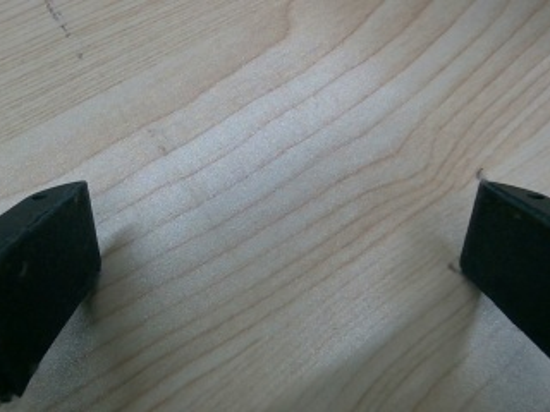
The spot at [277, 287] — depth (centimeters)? 9.3cm
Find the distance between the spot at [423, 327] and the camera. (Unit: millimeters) 92mm
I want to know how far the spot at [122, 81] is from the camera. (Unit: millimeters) 114mm
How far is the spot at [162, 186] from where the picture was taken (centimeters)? 10.2cm
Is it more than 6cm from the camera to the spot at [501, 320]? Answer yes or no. yes
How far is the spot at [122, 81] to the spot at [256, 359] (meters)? 0.091m
